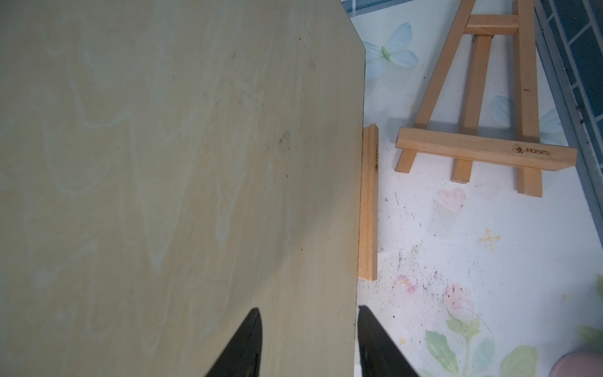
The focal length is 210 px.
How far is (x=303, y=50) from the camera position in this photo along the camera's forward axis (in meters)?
0.196

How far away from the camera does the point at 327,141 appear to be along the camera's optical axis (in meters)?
0.230

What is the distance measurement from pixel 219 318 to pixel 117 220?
77 millimetres

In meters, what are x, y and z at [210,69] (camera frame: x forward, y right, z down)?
(0.126, -0.056, -0.070)

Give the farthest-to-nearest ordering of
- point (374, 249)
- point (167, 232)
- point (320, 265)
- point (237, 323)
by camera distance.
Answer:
point (374, 249) → point (320, 265) → point (237, 323) → point (167, 232)

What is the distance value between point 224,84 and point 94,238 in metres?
0.100

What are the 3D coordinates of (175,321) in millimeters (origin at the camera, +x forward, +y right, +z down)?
(111, -68, 62)

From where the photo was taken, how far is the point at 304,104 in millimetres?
197

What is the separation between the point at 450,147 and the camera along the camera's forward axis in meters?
0.280

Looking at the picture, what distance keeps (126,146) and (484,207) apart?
391 millimetres

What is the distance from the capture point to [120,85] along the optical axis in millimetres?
92

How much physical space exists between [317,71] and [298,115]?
0.192 ft

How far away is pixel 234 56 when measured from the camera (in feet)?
0.455

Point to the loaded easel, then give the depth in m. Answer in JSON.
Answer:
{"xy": [368, 202], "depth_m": 0.279}

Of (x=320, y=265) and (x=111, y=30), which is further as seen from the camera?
(x=320, y=265)

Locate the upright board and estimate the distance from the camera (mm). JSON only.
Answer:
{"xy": [179, 163], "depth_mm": 112}

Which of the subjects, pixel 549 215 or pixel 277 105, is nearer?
pixel 277 105

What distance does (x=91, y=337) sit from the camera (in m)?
0.084

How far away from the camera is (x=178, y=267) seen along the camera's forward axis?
0.367 feet
